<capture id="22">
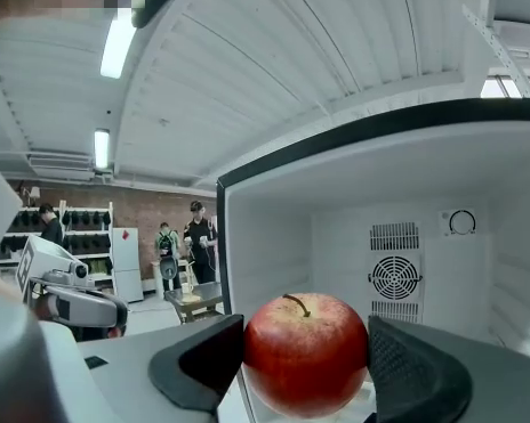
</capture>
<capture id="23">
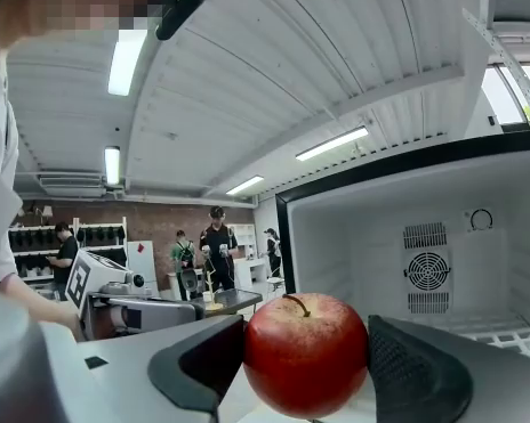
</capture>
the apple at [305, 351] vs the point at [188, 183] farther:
the point at [188, 183]
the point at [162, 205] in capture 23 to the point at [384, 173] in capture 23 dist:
484 cm
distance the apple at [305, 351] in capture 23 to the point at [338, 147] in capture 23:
343 cm
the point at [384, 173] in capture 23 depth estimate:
16 cm
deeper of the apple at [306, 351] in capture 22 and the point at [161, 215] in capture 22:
the point at [161, 215] in capture 22
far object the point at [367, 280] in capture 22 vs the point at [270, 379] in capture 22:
the point at [367, 280] in capture 22
